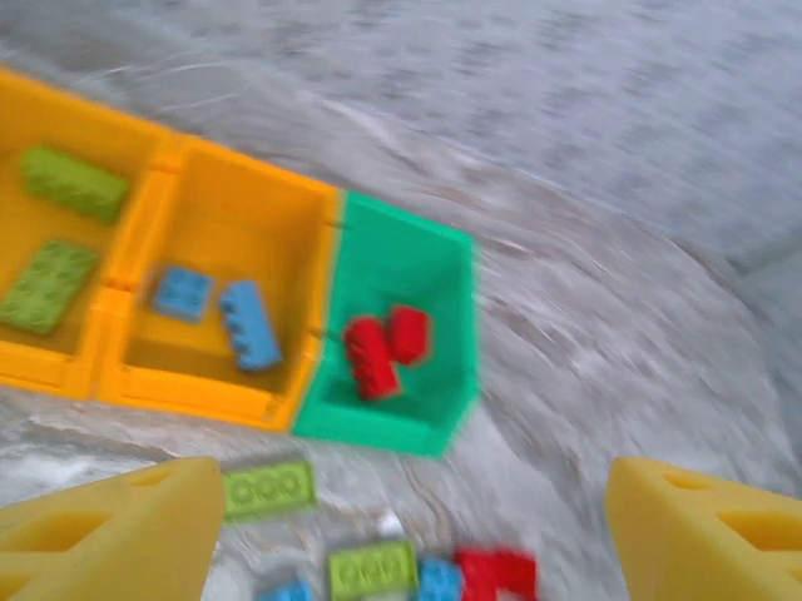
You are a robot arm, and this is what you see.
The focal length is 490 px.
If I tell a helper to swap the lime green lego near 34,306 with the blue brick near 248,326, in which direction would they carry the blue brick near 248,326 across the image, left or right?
Left.
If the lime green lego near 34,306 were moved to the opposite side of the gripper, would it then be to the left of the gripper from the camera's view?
No.
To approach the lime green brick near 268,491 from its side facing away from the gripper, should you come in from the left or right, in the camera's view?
Left.
